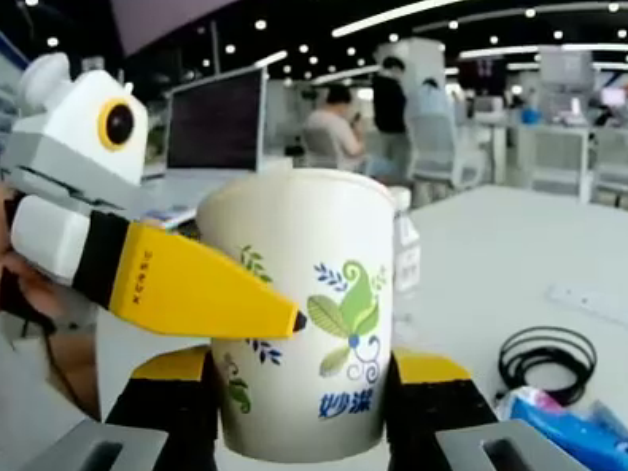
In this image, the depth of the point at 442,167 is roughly 2.39 m.
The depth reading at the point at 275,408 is 0.08 m.
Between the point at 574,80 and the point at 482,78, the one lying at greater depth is the point at 482,78.
